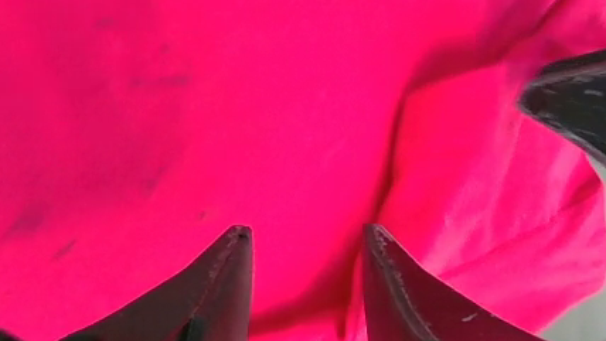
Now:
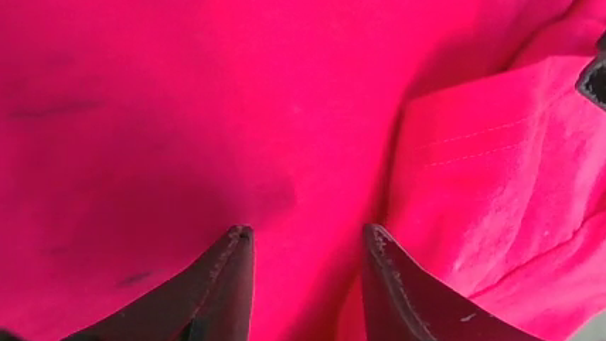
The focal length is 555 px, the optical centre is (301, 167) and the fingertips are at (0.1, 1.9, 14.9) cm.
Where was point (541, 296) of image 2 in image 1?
[525, 276]
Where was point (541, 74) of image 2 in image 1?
[513, 81]
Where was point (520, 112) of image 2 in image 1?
[496, 113]
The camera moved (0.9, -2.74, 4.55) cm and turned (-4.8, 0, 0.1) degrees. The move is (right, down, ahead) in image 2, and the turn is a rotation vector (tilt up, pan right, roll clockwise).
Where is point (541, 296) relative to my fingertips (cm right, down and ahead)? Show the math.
In image 1: (525, 276)
Lens distortion: small
Corrected for the turn = (525, 276) rotated by (4.8, 0, -0.1) degrees = (522, 228)
Parallax in y = 228 - 296 = -68 px
Pixels from centre = 228 - 167 = 61 px
Depth = (focal length * move down - pixels from centre * move ahead) / parallax = (555 * (-2.74) - 61 * 4.55) / (-68) = (-1520.7 - 277.55) / (-68) = -1798.25 / (-68) = 26.4 cm
Right of the camera = (x - centre x) * depth / focal length = (541 - 301) * 26.4 / 555 = 11.4 cm
Down from the camera = (y - centre y) * depth / focal length = (296 - 167) * 26.4 / 555 = 6.1 cm
From the fingertips = (right, down, depth) - fingertips = (11.4, 6.1, 26.4) - (0.1, 1.9, 14.9) = (11.3, 4.2, 11.5) cm
Between the fingers? no
